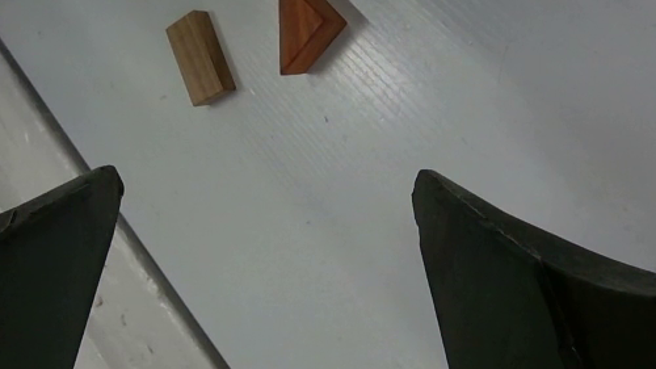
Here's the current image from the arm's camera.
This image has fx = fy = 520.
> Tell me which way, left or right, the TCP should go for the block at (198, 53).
left
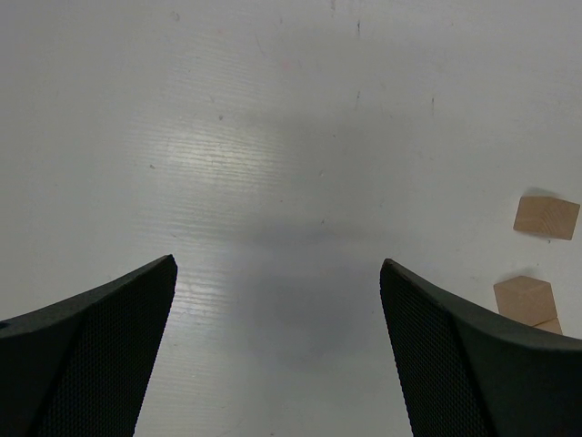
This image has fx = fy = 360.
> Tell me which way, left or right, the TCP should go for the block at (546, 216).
right
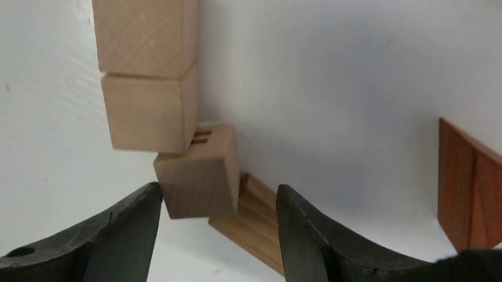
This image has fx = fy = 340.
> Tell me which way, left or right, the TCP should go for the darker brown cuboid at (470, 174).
right
